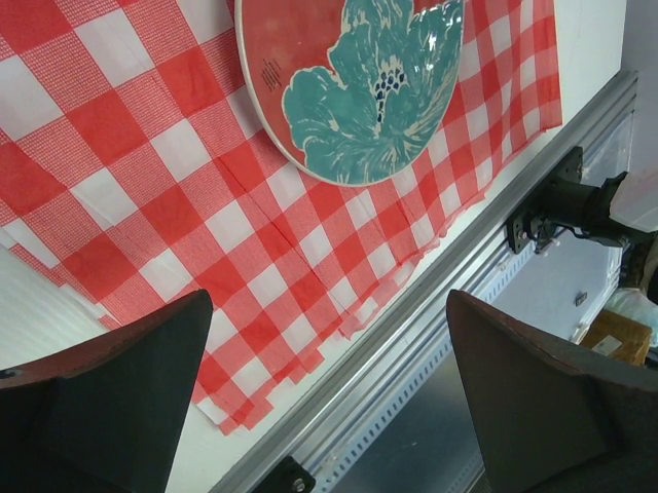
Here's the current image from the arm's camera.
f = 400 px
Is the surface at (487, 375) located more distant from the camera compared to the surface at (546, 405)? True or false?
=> true
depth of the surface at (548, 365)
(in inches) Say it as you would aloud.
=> three inches
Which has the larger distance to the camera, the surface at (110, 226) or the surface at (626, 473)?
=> the surface at (110, 226)
